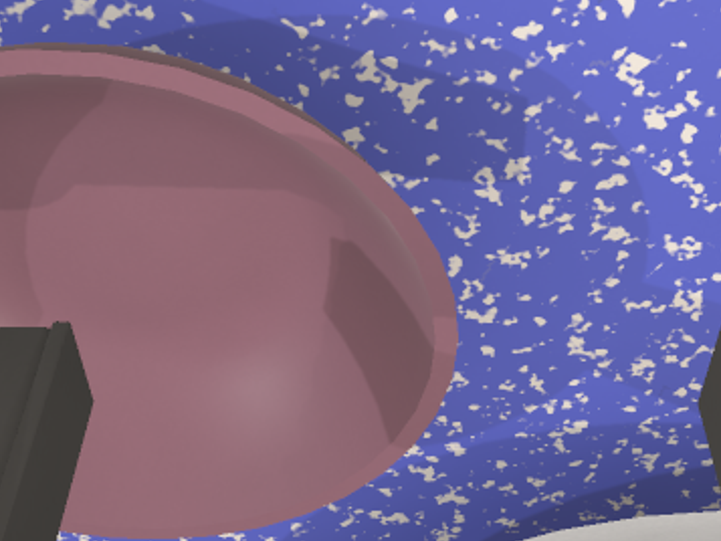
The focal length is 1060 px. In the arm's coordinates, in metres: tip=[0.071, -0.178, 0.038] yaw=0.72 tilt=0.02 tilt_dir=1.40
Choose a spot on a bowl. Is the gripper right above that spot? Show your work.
Bowl: at (118, 233)
Where the gripper would land: (392, 252)
Error right in the image ≈ -0.041 m
Error up in the image ≈ -0.008 m
Image right, in the arm's axes = (cos(yaw), sin(yaw)) = (cos(0.72), sin(0.72)) = (0.752, 0.659)
Image up, in the arm's axes = (-sin(yaw), cos(yaw)) = (-0.659, 0.752)
Move = error right × image right + error up × image up = -0.041 × (0.752, 0.659) + (-0.008) × (-0.659, 0.752) = (-0.026, -0.033) m
New position = tip + move = (0.071, -0.178) + (-0.026, -0.033) = (0.045, -0.211) m
Length of the move = √((-0.026)² + (-0.033)²) = 0.042 m
Lined up (within 0.02 m)? 0.042 ≥ 0.02, so no
